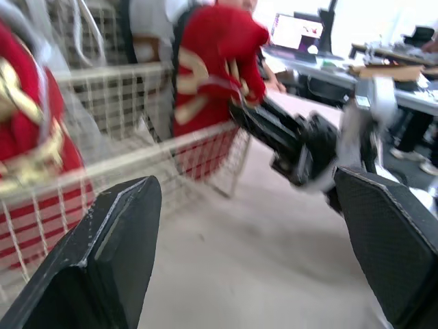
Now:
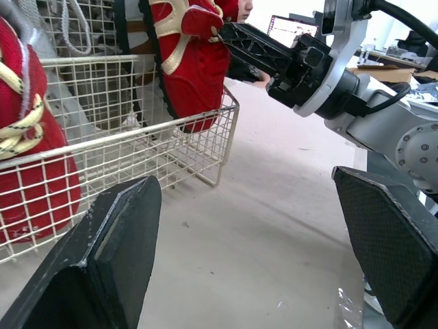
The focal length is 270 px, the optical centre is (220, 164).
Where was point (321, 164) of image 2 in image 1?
hidden
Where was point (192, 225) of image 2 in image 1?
[208, 238]
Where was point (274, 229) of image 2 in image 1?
[292, 244]
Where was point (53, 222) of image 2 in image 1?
hidden
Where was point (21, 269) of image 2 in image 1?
hidden
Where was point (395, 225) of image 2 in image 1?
on the gripper
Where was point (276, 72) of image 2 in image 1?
moved
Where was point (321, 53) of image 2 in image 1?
moved
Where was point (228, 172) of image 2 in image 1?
[243, 182]
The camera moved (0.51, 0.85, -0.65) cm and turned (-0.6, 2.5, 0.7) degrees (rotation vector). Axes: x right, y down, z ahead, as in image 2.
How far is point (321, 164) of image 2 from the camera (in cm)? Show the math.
Same point in image 1: hidden, so can't triangulate
Depth ≈ 42.7 cm
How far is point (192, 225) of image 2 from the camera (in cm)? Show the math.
Same point in image 1: (208, 238)
Lens distortion: small
Without the rotation = (208, 238) rotated by (0.6, -2.5, -0.7) degrees = (197, 235)
Parallax in y = 235 - 225 = 10 px
Pixels from centre = 235 - 164 = 71 px
Depth = (focal length · move down - pixels from centre · move ahead) / parallax = (270 · 0.85 - 71 · (-0.65)) / 10 = (229.5 - (-46.15)) / 10 = 275.65 / 10 = 27.6 cm
